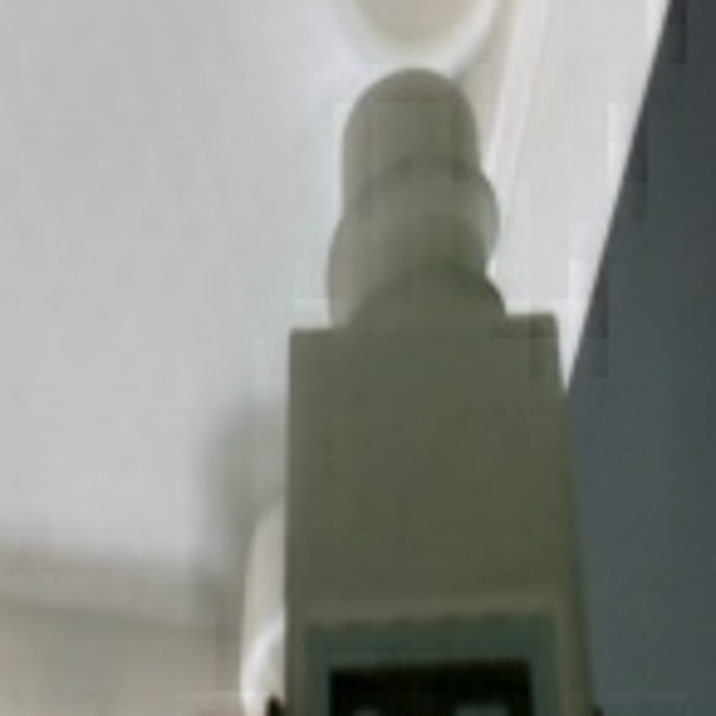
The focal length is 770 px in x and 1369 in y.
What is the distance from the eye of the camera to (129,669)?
20.8 centimetres

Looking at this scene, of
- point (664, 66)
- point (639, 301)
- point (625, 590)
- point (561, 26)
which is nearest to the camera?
point (561, 26)

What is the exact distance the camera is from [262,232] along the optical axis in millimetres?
179

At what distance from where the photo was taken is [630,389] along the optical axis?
0.669 feet

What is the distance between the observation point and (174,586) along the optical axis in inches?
8.35

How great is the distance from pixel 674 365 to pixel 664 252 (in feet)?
0.070

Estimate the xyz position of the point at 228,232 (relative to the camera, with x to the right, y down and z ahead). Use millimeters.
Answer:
(-30, -16, 178)

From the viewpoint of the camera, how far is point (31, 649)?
0.673 ft

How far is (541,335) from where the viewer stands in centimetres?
8.3

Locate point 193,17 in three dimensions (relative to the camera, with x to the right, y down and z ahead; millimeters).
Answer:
(-34, -39, 161)

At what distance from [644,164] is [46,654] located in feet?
0.545

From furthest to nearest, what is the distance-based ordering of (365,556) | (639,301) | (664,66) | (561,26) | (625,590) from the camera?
(625,590)
(639,301)
(664,66)
(561,26)
(365,556)

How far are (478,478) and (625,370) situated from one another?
13.6 centimetres

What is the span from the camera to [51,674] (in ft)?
0.664

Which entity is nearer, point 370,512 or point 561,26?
point 370,512

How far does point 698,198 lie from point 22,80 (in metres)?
0.154

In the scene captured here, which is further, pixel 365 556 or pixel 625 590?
pixel 625 590

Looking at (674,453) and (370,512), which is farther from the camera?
(674,453)

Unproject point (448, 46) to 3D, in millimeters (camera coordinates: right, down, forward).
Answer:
(16, -32, 140)

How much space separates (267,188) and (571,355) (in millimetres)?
70

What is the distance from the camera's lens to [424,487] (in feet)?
0.262

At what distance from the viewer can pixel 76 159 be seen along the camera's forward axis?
170 mm
